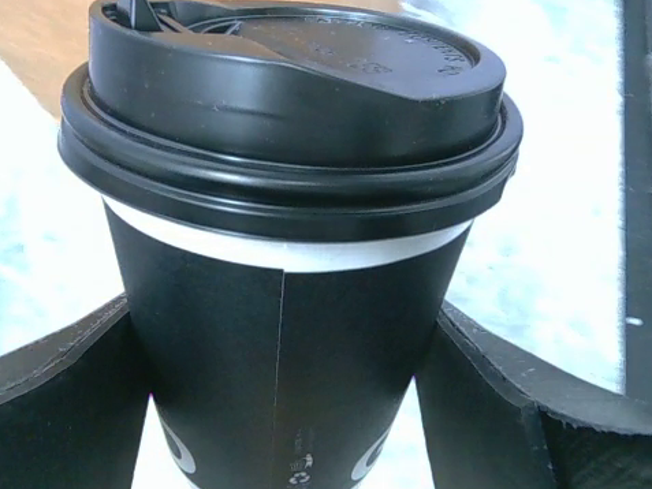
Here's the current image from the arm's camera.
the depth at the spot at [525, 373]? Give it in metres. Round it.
0.09
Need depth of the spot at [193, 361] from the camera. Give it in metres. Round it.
0.10
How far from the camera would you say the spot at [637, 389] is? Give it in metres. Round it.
0.33
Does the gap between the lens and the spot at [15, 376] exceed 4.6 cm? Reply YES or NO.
YES.
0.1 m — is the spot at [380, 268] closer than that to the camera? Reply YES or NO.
YES.
